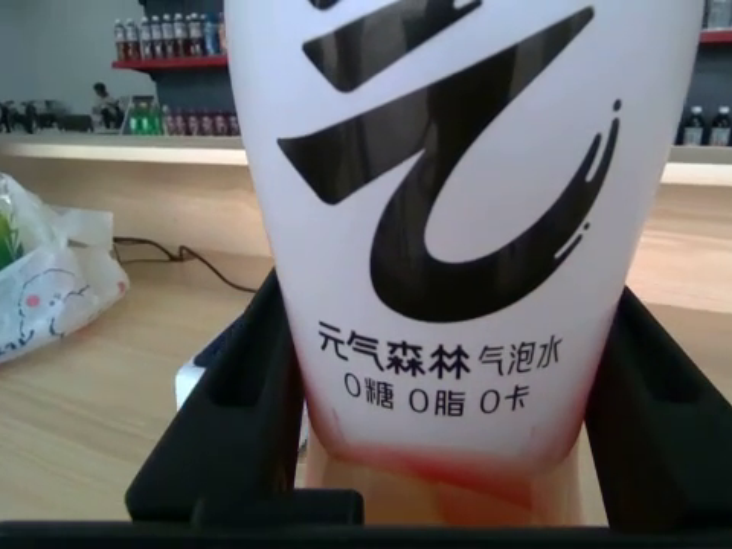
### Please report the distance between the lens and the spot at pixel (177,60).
about 2275 millimetres

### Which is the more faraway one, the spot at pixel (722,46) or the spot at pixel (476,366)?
the spot at pixel (722,46)

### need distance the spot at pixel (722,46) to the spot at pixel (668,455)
about 2085 millimetres

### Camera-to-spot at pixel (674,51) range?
about 57 millimetres

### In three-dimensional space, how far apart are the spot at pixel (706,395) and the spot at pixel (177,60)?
about 2559 millimetres

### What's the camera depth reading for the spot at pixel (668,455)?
about 67 millimetres

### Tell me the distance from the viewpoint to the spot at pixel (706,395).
about 75 millimetres

